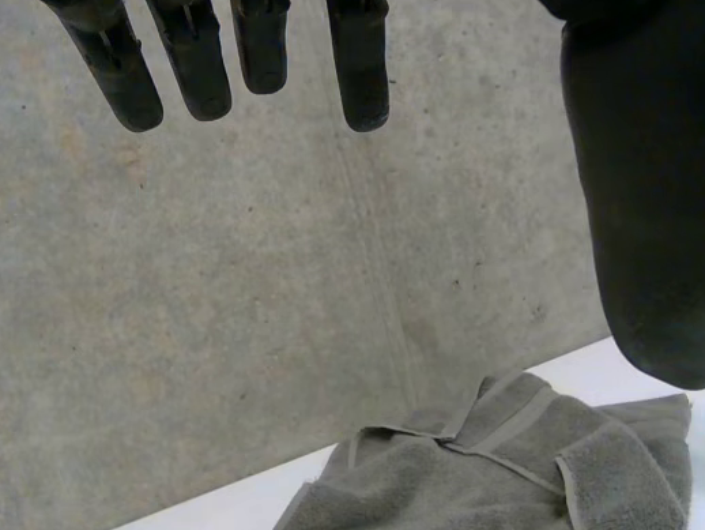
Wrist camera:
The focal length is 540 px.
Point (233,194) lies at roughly 25.0 in from the camera.
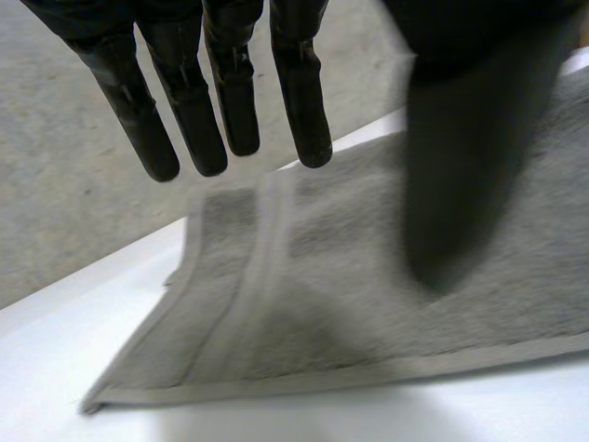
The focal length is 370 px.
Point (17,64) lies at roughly 19.4 in from the camera.
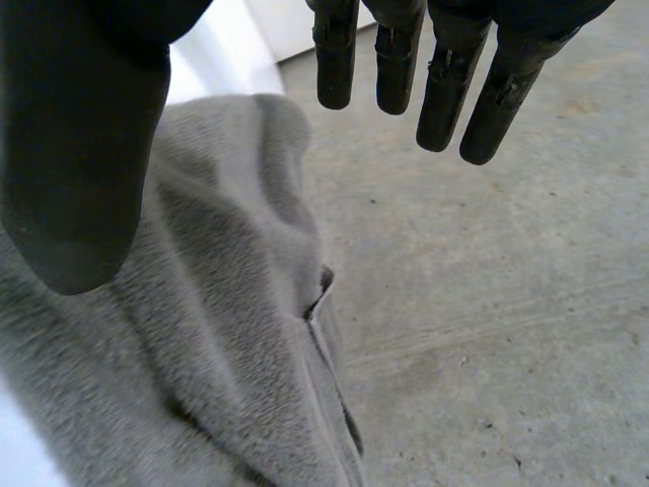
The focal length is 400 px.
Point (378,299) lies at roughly 20.1 in from the camera.
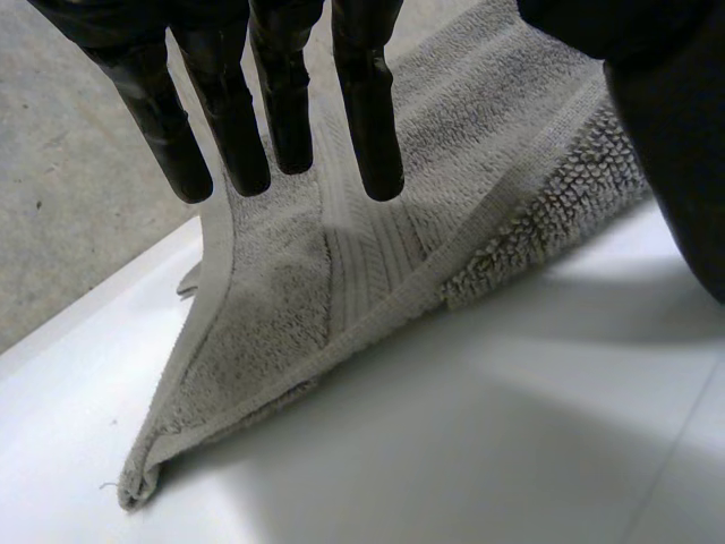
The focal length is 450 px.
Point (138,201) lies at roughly 20.1 in from the camera.
